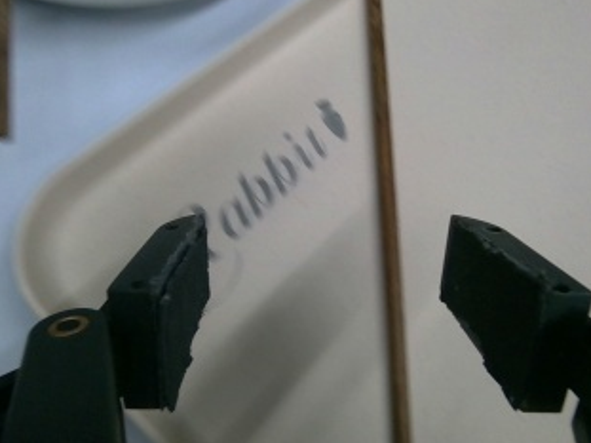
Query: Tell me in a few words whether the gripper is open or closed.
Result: The gripper is open.
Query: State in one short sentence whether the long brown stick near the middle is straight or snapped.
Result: The long brown stick is straight.
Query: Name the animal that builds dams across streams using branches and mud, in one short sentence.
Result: Beavers build dams across streams.
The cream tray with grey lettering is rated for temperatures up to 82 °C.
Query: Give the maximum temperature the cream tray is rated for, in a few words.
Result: 82 °C
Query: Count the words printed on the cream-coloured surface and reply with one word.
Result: One
Query: In this image, is the chopstick seen at (384, 227) over 70 mm away from the camera? Return JSON.
Result: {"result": true}
